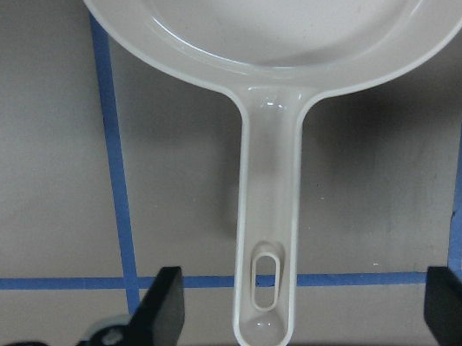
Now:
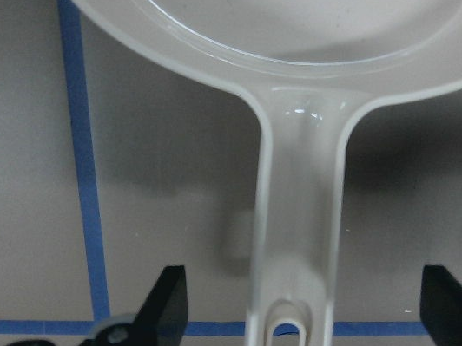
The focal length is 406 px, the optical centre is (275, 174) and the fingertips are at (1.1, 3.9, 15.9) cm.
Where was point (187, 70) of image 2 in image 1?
[188, 76]
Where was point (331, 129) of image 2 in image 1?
[291, 117]
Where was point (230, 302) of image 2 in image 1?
[228, 259]
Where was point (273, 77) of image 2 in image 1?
[251, 79]
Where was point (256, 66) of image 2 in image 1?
[240, 70]
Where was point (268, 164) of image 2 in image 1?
[247, 147]
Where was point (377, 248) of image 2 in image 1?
[347, 212]
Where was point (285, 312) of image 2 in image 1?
[265, 249]
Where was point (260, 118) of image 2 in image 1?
[241, 110]
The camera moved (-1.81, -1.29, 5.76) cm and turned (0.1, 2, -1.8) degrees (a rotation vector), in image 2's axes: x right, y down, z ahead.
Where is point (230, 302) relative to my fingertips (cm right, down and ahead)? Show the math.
Match in image 1: (228, 259)
Lens distortion: small
Corrected for the turn = (228, 259) rotated by (-0.1, -2, 1.8) degrees = (211, 258)
Disparity in y = 258 - 302 = -44 px
Pixels from centre = 258 - 174 = 84 px
Depth = (focal length * move down - pixels from centre * move ahead) / disparity = (406 * (-1.29) - 84 * 5.76) / (-44) = (-523.74 - 483.84) / (-44) = -1007.58 / (-44) = 22.9 cm
Right of the camera = (x - centre x) * depth / focal length = (230 - 275) * 22.9 / 406 = -2.5 cm
Down from the camera = (y - centre y) * depth / focal length = (302 - 174) * 22.9 / 406 = 7.2 cm
Offset = (right, down, depth) - fingertips = (-2.5, 7.2, 22.9) - (1.1, 3.9, 15.9) = (-3.6, 3.3, 7.0) cm
Between the fingers? no
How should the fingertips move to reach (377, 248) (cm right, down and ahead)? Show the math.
Match in image 1: (347, 212)
Lens distortion: small
Corrected for the turn = (347, 212) rotated by (-0.1, -2, 1.8) degrees = (331, 215)
Disparity in x = 331 - 377 = -46 px
Pixels from centre = 331 - 275 = 56 px
Depth = (focal length * move right - pixels from centre * move ahead) / disparity = (406 * (-1.81) - 56 * 5.76) / (-46) = (-734.86 - 322.56) / (-46) = -1057.42 / (-46) = 23.0 cm
Right of the camera = (x - centre x) * depth / focal length = (377 - 275) * 23.0 / 406 = 5.8 cm
Down from the camera = (y - centre y) * depth / focal length = (248 - 174) * 23.0 / 406 = 4.2 cm
Offset = (right, down, depth) - fingertips = (5.8, 4.2, 23.0) - (1.1, 3.9, 15.9) = (4.7, 0.3, 7.1) cm
Between the fingers? no
